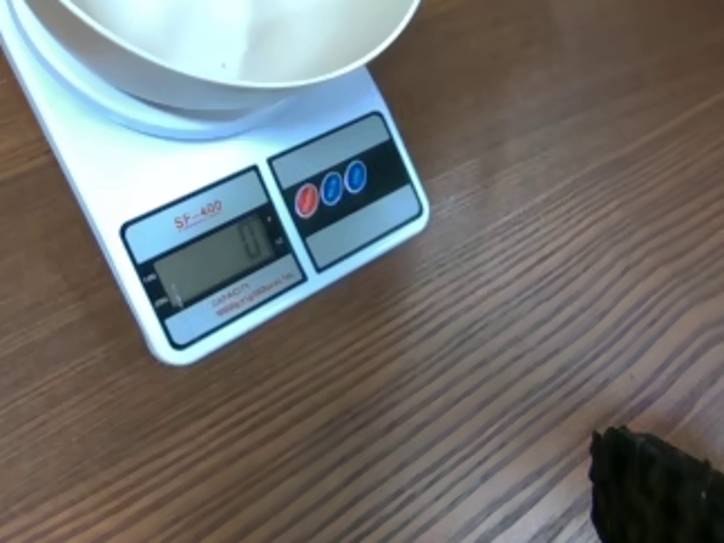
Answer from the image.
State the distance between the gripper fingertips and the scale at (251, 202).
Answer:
0.218 meters
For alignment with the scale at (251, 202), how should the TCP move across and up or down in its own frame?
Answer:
left by 0.009 meters and down by 0.063 meters
